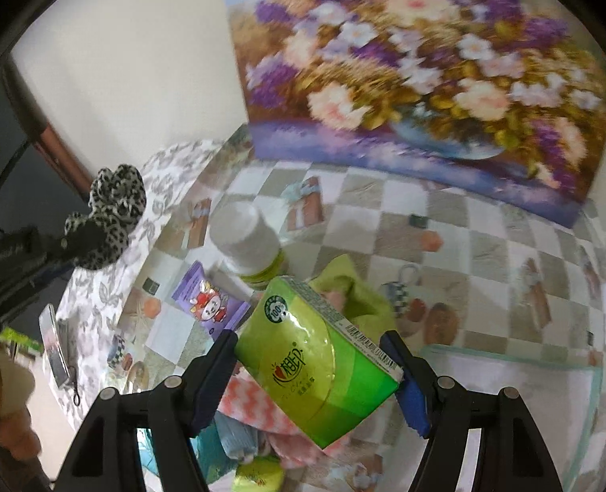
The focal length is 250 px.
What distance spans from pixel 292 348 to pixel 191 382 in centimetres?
4.1

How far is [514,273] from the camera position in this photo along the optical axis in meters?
0.226

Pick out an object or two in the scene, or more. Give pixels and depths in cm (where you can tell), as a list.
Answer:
- clear lid (521, 385)
- white-capped bottle (246, 238): 20.1 cm
- lime-green cloth (354, 290): 23.4 cm
- checkered cloth (481, 234): 26.5 cm
- green tissue pack (322, 361): 8.1 cm
- flower painting (422, 79): 23.3 cm

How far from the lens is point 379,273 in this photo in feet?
0.883

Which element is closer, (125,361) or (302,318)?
(302,318)

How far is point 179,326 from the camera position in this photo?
278mm

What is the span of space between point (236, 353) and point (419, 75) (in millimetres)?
348

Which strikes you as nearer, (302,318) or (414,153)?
(302,318)

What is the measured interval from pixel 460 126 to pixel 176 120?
0.621 meters

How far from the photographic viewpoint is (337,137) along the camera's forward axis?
1.132 feet

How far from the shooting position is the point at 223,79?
1.295ft

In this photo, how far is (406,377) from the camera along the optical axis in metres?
0.077

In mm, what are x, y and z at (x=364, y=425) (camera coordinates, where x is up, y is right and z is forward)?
(-173, 61, 185)

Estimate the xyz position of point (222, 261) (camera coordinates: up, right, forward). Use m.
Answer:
(-0.020, -0.109, 0.320)

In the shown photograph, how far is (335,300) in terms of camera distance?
0.224 meters

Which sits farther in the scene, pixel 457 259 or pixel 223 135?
pixel 223 135

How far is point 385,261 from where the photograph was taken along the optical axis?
275 mm

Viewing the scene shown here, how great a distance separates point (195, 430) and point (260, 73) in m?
0.410
